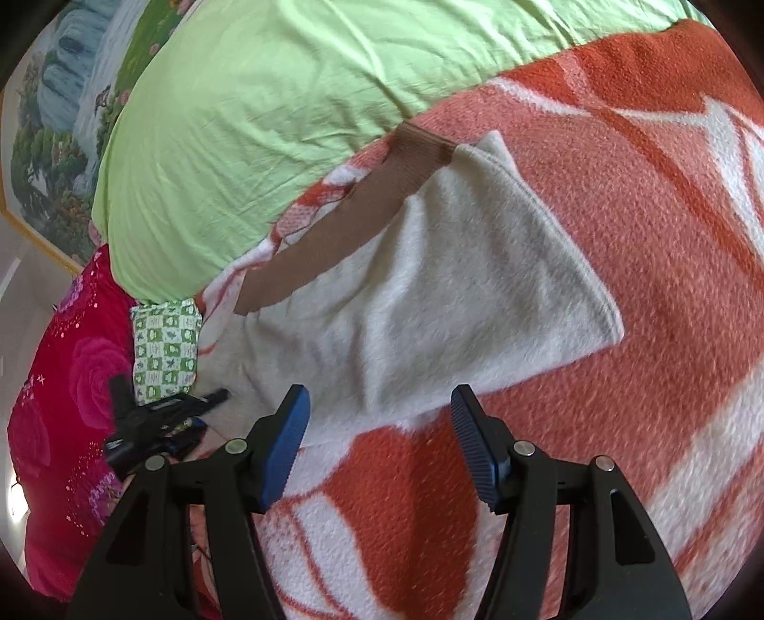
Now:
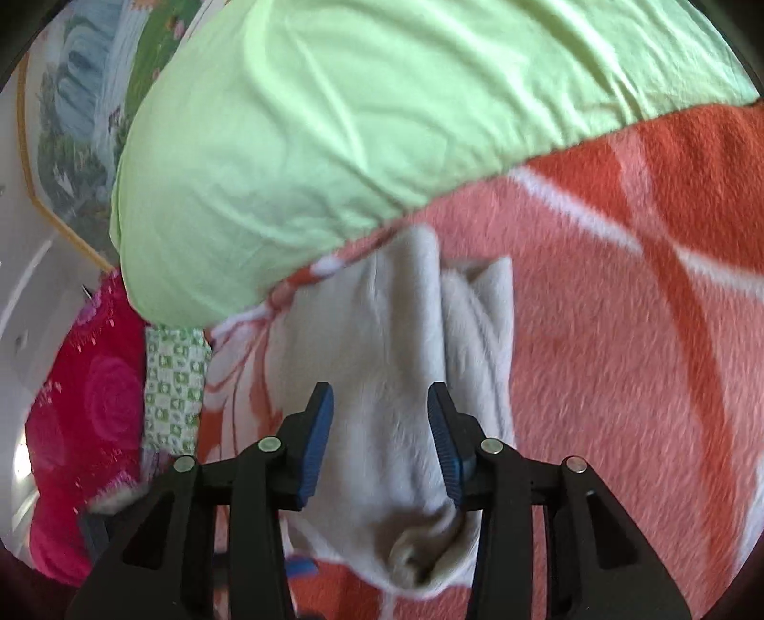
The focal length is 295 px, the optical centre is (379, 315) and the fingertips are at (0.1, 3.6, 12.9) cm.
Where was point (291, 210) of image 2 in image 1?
[314, 121]
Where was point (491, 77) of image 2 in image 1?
[469, 21]
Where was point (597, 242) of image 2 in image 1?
[558, 116]
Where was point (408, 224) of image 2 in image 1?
[414, 125]
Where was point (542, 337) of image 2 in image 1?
[538, 162]
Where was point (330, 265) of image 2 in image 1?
[344, 175]
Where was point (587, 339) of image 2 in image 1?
[570, 155]
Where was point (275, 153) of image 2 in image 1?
[306, 71]
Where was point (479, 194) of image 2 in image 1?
[468, 95]
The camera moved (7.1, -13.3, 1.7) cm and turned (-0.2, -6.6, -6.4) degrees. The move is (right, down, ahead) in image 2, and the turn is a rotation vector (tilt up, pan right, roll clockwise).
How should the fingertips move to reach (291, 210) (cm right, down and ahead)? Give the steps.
Same point in image 1: (314, 121)
Lens distortion: too large to triangulate
Depth ≈ 28.1 cm
Right of the camera ≈ -9.0 cm
Down from the camera ≈ -11.0 cm
From the fingertips = (right, down, depth) − fingertips = (-9.0, -11.0, 28.1) − (0.1, 3.6, 12.9) = (-9.1, -14.6, 15.2) cm
Between the fingers? no
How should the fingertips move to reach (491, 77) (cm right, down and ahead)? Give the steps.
Same point in image 1: (469, 21)
Lens distortion: too large to triangulate
Depth ≈ 14.9 cm
Right of the camera ≈ 8.2 cm
Down from the camera ≈ -17.4 cm
From the fingertips = (right, down, depth) − fingertips = (8.2, -17.4, 14.9) − (0.1, 3.6, 12.9) = (8.1, -21.0, 2.0) cm
Between the fingers? no
